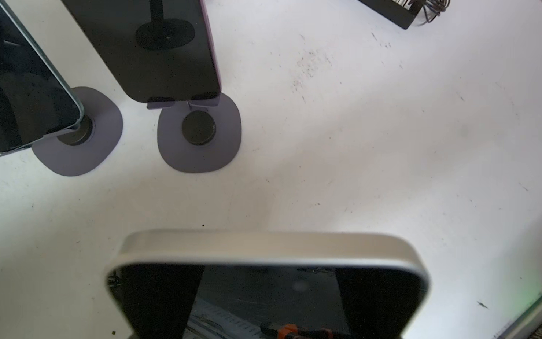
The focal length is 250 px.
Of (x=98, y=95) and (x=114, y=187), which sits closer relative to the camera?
(x=114, y=187)

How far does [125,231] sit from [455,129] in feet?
1.108

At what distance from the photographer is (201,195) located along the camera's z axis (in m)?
0.230

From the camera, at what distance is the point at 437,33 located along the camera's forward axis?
0.947 feet

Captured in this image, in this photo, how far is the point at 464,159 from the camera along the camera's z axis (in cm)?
25.2

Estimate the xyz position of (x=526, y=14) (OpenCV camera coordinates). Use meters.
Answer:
(0.299, -0.169, 0.301)

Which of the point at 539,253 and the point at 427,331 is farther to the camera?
the point at 539,253

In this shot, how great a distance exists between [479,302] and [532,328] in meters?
0.048

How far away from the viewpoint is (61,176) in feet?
0.748

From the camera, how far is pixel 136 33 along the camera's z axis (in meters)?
0.143

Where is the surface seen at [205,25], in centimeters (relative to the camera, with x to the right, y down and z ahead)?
(-3.8, -7.7, 14.4)

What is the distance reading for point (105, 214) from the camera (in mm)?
221

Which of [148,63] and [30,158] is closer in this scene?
[148,63]

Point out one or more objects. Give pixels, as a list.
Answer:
- silver-edged phone [266,247]

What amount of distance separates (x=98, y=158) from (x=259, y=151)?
0.504 ft

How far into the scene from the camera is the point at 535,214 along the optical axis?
241 mm

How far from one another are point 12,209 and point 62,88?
134 mm

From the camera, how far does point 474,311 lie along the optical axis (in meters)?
0.215
